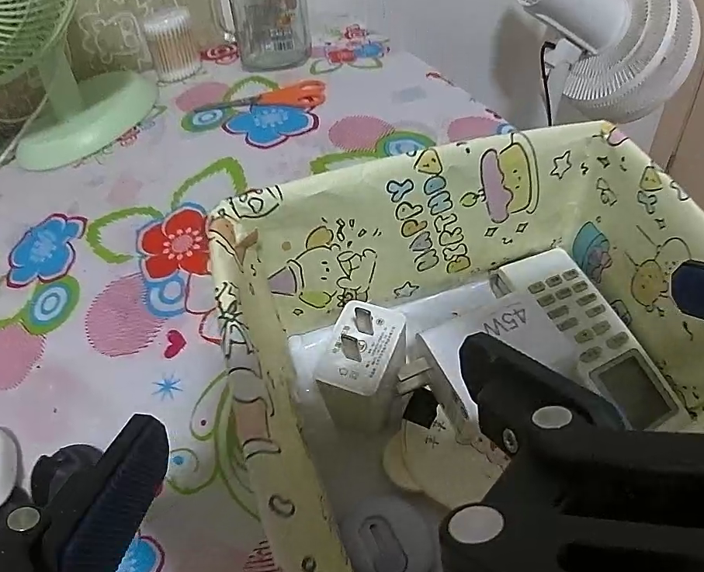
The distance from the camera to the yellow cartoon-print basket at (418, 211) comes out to 201 mm.
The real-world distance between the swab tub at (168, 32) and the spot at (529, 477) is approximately 527 mm.
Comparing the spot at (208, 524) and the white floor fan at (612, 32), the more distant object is the white floor fan at (612, 32).
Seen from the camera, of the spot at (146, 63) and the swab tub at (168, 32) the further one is the spot at (146, 63).
